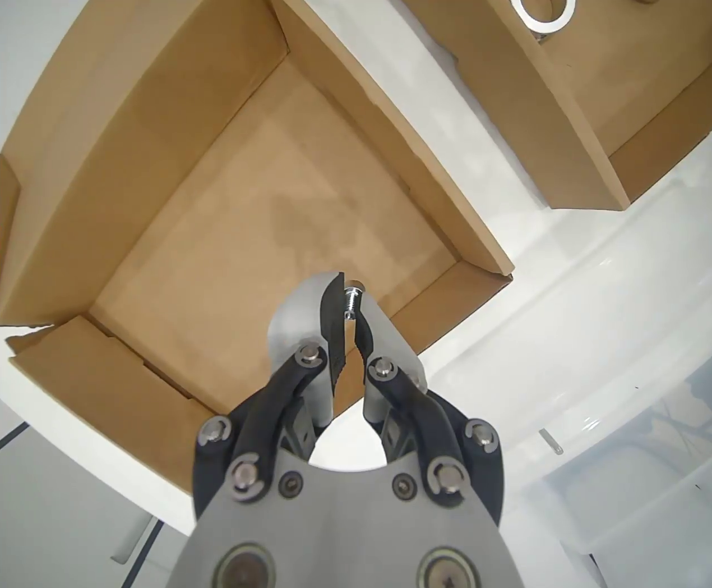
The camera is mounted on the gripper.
**How far does the camera sit from the small silver bolt at (351, 301)? Reply in plain English.**
12.3cm or so.

**Depth to the point at (119, 286), please. Reply in plain English.**
The depth is 22.9cm.

**Please compute the straight-line distance between the small silver bolt at (351, 301) and the point at (114, 455). Reply in plain English.**
It's about 38.7cm.

